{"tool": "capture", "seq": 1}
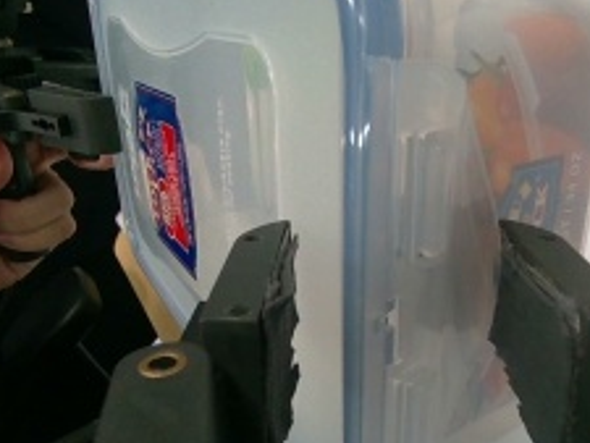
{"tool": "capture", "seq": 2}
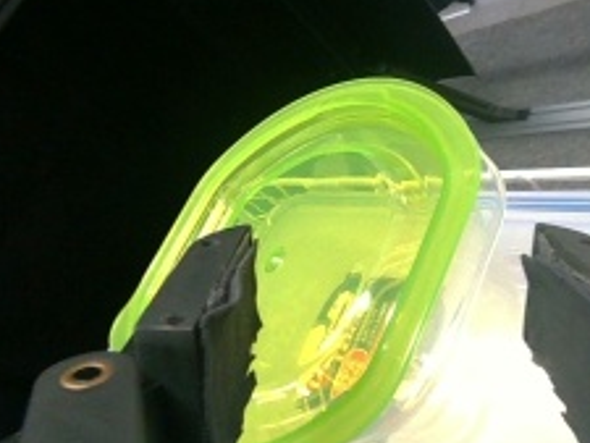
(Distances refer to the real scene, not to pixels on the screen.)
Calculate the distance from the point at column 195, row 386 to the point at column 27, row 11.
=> Approx. 1247 millimetres.
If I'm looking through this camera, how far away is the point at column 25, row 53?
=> Approx. 1143 millimetres.
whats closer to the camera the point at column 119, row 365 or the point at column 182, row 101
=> The point at column 119, row 365.
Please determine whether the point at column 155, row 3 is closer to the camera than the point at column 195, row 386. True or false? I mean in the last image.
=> False.
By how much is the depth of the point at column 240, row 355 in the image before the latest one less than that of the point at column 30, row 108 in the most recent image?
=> 1086 millimetres.
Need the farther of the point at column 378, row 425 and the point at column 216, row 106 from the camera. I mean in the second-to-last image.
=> The point at column 216, row 106.
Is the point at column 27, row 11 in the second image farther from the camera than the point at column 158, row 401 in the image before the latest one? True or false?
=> True.
